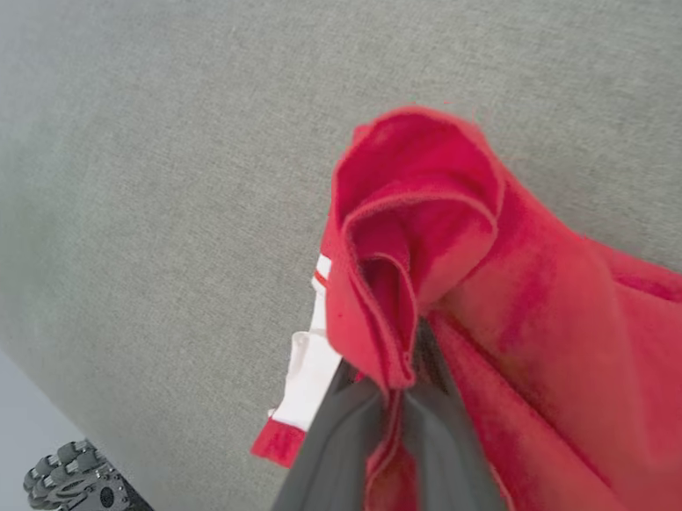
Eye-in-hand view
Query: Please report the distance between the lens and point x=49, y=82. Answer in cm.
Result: 36.7 centimetres
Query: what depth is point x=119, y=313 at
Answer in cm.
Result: 29.4 centimetres
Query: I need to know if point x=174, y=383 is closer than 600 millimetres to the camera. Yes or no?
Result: Yes
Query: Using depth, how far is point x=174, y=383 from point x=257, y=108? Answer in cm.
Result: 16.9 centimetres
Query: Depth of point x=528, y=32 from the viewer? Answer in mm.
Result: 198 millimetres
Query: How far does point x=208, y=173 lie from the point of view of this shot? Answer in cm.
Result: 26.6 centimetres
